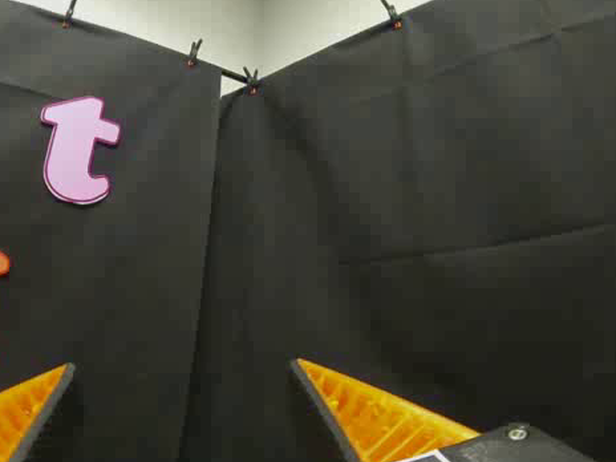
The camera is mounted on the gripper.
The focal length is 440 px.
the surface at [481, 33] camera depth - 72 centimetres
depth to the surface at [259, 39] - 215 centimetres
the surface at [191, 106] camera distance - 104 centimetres
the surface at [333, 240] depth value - 87 centimetres
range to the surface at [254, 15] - 214 centimetres
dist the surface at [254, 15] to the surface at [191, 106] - 151 centimetres
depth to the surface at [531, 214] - 62 centimetres
